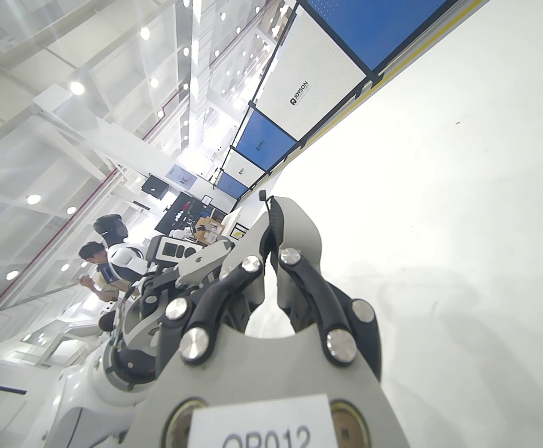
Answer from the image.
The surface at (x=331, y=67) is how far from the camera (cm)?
201.6cm or so.
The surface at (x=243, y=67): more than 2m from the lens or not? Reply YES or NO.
YES
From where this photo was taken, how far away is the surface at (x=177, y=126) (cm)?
Maybe 551.6cm.
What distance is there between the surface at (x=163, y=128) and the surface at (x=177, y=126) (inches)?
Just about 19.8in.
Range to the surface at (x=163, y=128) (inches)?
The surface at (x=163, y=128) sits about 201.8in away.
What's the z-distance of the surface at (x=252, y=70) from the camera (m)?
Close to 5.205m.
